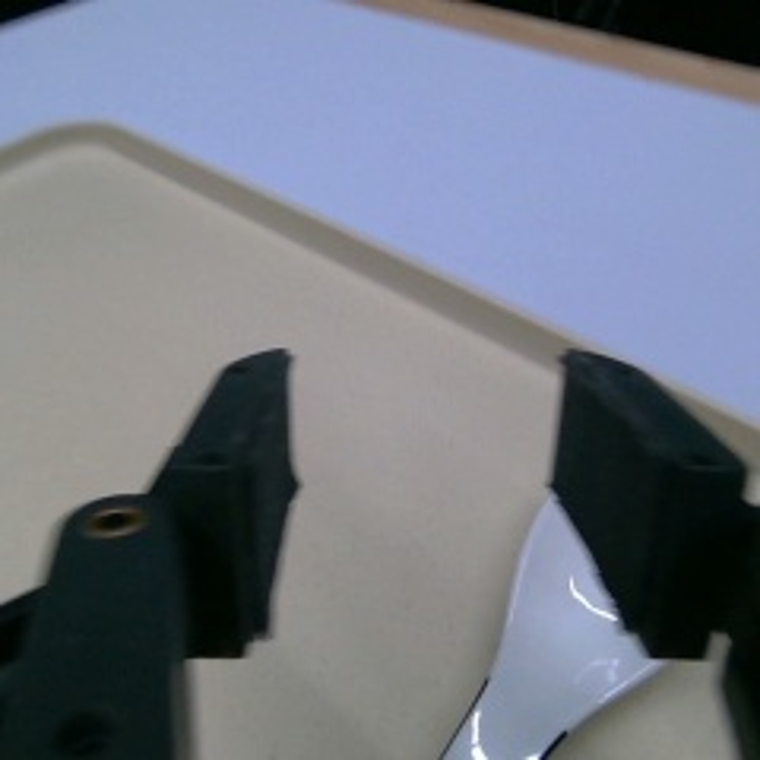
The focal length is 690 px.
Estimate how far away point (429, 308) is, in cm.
24.6
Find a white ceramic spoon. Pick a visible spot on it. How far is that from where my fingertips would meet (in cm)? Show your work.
Where the fingertips would meet: at (420, 419), depth ≈ 11.2 cm
White ceramic spoon: at (571, 660), depth ≈ 16.0 cm
Forward = object depth - fingertip depth = 16.0 - 11.2 = 4.8 cm
Right of the fingertips ≈ 3.9 cm
Down from the fingertips ≈ 5.9 cm
Distance = √(forward² + right² + down²) = √(4.8² + 3.9² + 5.9²) = 8.5 cm
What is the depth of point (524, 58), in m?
0.399
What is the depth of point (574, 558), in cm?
17.8
